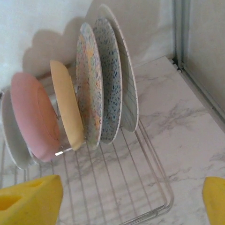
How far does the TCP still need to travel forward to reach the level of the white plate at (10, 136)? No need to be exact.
Approximately 213 mm.
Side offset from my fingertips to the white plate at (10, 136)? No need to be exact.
223 mm to the left.
